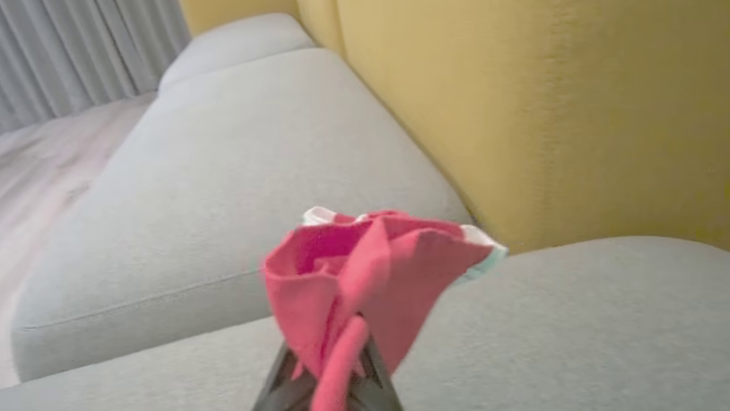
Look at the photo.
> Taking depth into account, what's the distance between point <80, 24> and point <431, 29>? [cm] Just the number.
322.9
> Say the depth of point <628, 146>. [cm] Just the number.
42.0
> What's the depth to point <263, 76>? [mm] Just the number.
1096
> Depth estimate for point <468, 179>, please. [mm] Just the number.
551
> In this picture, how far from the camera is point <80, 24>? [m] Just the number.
2.973
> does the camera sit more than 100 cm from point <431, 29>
No.
